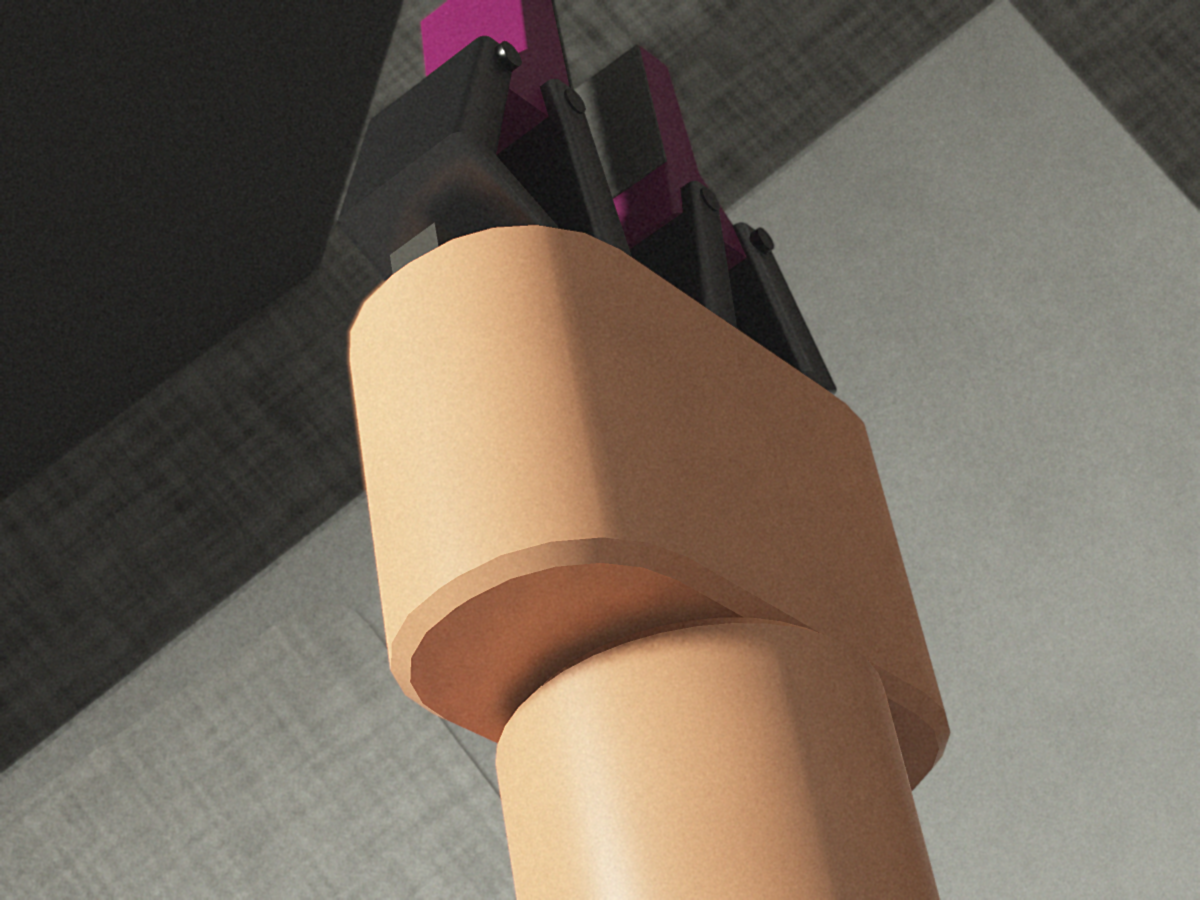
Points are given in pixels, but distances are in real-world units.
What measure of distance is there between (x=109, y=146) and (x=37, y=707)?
0.436 meters

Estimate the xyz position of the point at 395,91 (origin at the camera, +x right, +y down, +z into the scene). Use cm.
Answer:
(-12.4, -21.8, 159.0)

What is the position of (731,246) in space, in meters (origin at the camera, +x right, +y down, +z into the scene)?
(0.022, -0.034, 0.433)

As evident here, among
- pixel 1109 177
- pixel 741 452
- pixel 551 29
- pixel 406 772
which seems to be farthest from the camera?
pixel 1109 177

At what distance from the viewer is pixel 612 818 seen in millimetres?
327

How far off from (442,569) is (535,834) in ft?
0.120

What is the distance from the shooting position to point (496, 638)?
33.9 centimetres

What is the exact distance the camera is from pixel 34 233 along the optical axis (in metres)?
1.124

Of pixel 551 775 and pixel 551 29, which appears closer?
pixel 551 775

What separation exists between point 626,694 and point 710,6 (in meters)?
1.359

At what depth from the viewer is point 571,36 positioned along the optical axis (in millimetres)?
1628

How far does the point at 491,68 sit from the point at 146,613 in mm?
1104

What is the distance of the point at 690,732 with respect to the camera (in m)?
0.330

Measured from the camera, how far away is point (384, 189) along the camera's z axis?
14.85 inches

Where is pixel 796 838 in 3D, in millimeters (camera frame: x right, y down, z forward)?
(24, 48, 321)

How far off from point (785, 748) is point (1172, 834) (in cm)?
47.5

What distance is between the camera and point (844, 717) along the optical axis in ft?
1.108

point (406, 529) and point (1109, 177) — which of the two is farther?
point (1109, 177)

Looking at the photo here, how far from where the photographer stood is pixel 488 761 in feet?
2.415

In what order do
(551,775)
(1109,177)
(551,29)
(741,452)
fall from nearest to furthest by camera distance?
1. (551,775)
2. (741,452)
3. (551,29)
4. (1109,177)

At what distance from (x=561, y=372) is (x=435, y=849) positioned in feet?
1.309

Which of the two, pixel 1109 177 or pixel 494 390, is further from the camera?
pixel 1109 177

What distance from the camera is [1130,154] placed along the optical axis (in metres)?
0.844
